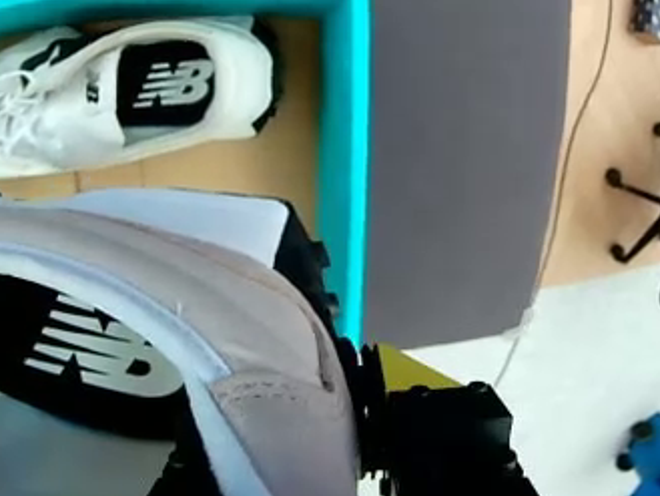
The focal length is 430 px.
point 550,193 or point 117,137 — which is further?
point 550,193

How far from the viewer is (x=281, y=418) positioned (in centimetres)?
7.1

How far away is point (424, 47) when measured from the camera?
1.021 feet

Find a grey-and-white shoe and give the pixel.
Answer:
(49, 354)

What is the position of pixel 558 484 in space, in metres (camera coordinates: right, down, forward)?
(1.524, 1.709, 2.297)

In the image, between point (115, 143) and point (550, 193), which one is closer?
point (115, 143)

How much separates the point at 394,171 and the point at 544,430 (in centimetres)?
214.2

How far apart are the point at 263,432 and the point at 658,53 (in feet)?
5.671

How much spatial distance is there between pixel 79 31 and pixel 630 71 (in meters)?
1.558

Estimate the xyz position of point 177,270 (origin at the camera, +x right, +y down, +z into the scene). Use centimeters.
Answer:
(-3.2, 0.5, 8.5)

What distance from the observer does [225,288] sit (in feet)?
0.284

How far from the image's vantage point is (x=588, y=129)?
3.861 ft

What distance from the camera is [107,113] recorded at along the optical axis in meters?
0.204

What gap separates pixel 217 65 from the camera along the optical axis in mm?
189

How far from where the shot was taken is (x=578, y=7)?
99.0cm

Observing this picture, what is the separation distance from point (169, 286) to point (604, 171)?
1.560 meters

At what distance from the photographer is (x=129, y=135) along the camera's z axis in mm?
242

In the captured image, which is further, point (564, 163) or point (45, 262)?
point (564, 163)
